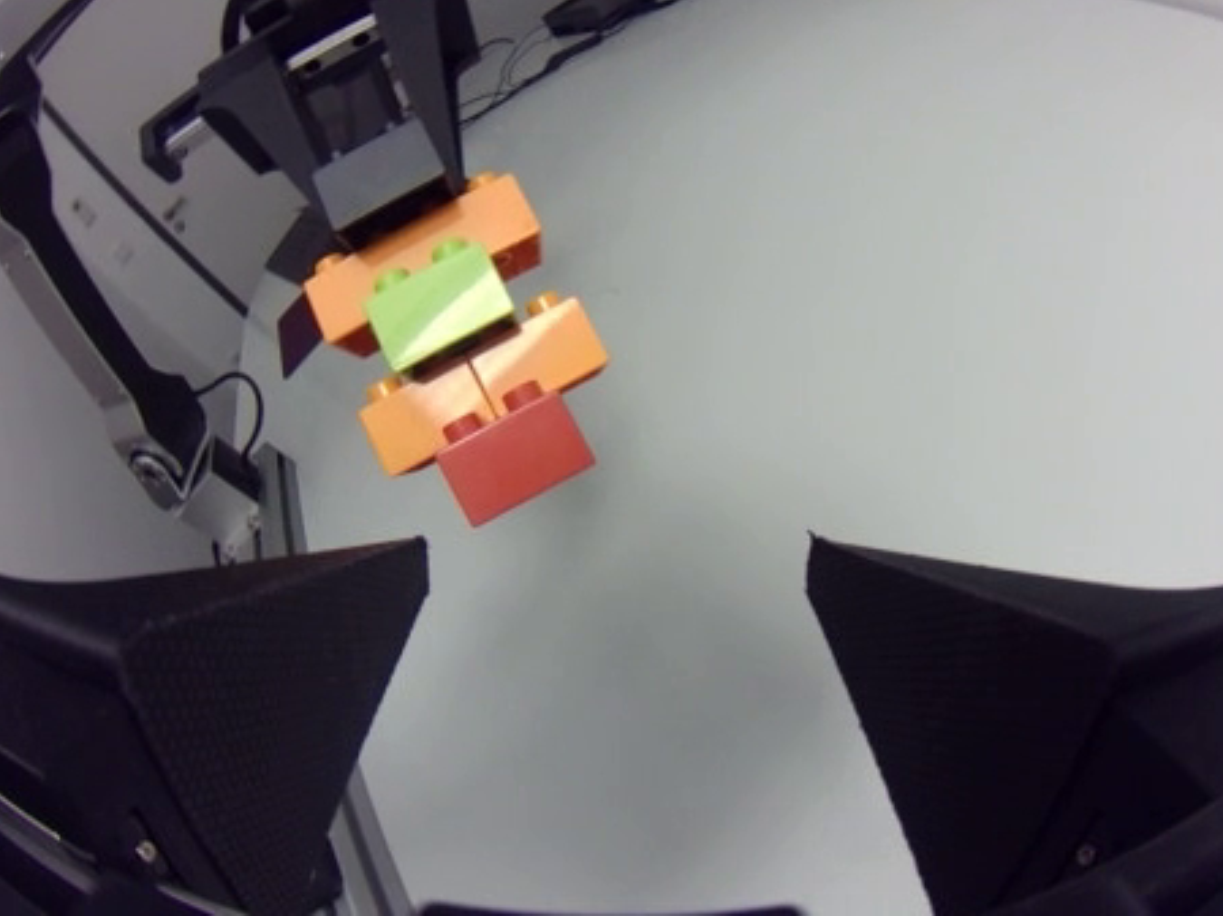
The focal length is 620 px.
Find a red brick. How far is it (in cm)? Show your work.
Location: (515, 460)
Edge pixels: (450, 483), (573, 419)
Span in pixels = √((573 − 450)² + (483 − 419)²) = 139 px
True span ≈ 3.1 cm
Depth = focal length × true span ÷ span in pixels = 620 × 3.1 ÷ 139 = 13.8 cm
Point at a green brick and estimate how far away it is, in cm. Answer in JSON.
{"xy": [441, 300], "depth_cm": 13.4}
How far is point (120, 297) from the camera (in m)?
2.140
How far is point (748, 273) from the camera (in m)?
0.372
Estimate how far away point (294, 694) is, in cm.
6.4
